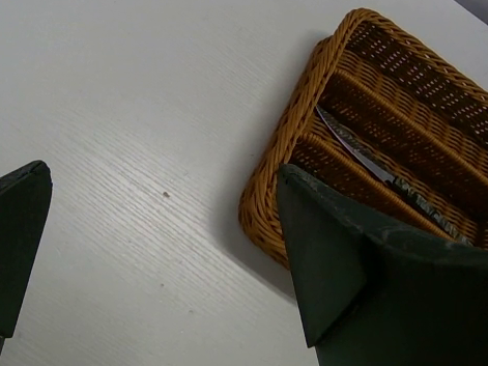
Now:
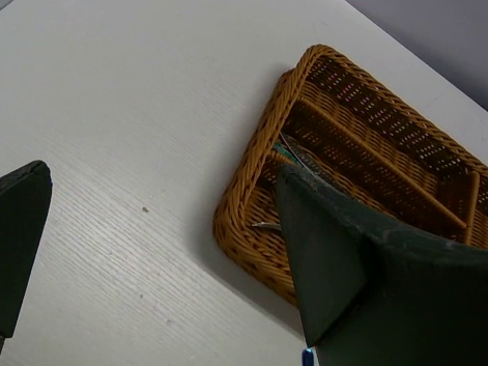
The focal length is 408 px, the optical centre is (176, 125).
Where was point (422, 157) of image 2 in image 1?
[477, 132]
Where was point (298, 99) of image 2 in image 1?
[336, 71]
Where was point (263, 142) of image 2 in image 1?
[295, 121]
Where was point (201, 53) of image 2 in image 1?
[227, 22]
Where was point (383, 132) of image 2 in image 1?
[433, 105]
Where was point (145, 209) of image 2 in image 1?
[166, 194]
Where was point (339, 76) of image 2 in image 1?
[383, 43]
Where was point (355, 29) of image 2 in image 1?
out of view
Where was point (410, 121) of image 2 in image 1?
[466, 93]
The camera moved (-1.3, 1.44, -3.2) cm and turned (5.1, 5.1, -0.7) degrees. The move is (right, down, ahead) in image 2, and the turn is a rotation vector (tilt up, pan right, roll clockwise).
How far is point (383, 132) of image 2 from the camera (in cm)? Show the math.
In image 1: (433, 105)
Lens distortion: small
Without the rotation = (433, 105) rotated by (-5.1, -5.1, 0.7) degrees = (385, 144)
Disparity in y = 144 - 132 = 12 px
Pixels from centre = 144 - 125 = 19 px
Depth = (focal length × move down - pixels from centre × move ahead) / disparity = (408 × 1.44 - 19 × (-3.2)) / 12 = (587.52 - (-60.8)) / 12 = 648.32 / 12 = 54.0 cm
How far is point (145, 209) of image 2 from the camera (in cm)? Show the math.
In image 1: (166, 194)
Lens distortion: small
Without the rotation = (166, 194) rotated by (-5.1, -5.1, 0.7) degrees = (128, 232)
Disparity in y = 232 - 209 = 23 px
Pixels from centre = 232 - 125 = 107 px
Depth = (focal length × move down - pixels from centre × move ahead) / disparity = (408 × 1.44 - 107 × (-3.2)) / 23 = (587.52 - (-342.4)) / 23 = 929.92 / 23 = 40.4 cm
